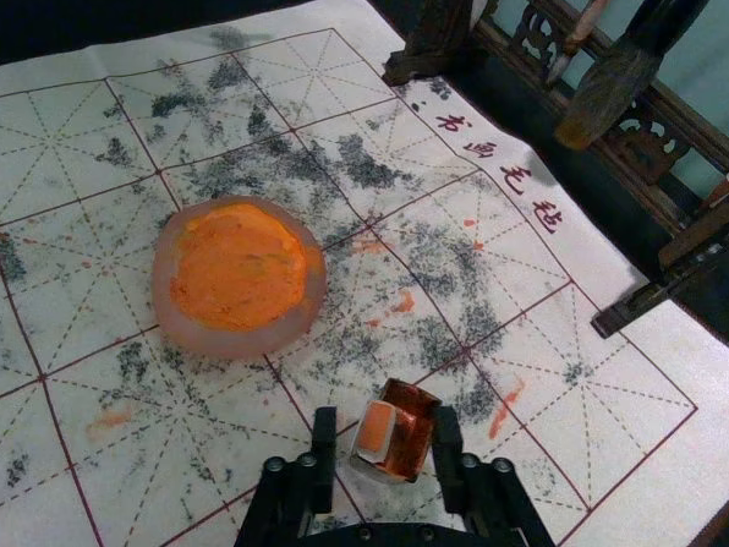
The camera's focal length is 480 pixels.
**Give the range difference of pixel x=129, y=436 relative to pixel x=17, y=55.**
-115 millimetres

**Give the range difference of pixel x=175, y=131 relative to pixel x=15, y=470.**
119 millimetres

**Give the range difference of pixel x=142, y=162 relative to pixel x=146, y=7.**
-83 millimetres

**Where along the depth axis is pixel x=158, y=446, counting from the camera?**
223 millimetres

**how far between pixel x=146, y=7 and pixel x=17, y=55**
107 millimetres

